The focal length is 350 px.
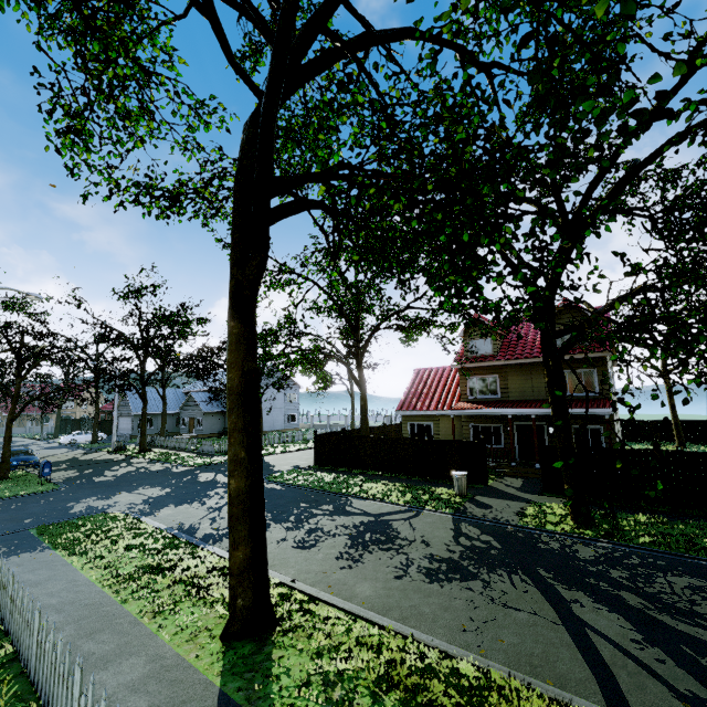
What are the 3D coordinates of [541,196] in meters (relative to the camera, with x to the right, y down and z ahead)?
(8.77, -7.33, 16.47)

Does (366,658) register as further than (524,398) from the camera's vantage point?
No

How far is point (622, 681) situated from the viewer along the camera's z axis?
534 cm

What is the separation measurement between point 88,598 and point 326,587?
5.25 meters

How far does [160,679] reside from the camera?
5422mm

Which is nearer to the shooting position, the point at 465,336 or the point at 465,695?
the point at 465,695

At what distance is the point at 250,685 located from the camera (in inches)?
209

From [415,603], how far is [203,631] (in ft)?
13.9

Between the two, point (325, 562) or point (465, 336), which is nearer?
point (325, 562)

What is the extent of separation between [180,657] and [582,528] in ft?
38.2

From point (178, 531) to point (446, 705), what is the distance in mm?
10361

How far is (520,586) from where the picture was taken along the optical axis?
8086 millimetres

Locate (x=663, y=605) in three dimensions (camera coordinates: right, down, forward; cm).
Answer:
(630, 514, 719)

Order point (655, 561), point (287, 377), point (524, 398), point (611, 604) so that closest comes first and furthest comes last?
point (611, 604)
point (655, 561)
point (524, 398)
point (287, 377)

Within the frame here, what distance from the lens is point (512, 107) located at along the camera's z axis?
5184 millimetres

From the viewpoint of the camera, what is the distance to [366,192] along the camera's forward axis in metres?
6.10

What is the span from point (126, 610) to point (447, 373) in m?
23.5

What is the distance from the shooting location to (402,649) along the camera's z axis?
610 cm

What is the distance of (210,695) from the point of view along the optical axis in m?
5.11

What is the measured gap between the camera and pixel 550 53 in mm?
3098

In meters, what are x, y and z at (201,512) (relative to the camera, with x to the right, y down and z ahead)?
(-6.16, 6.43, 14.34)

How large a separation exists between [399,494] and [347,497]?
2360 mm

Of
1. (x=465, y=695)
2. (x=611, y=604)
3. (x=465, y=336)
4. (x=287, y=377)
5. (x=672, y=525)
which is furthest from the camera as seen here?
(x=287, y=377)
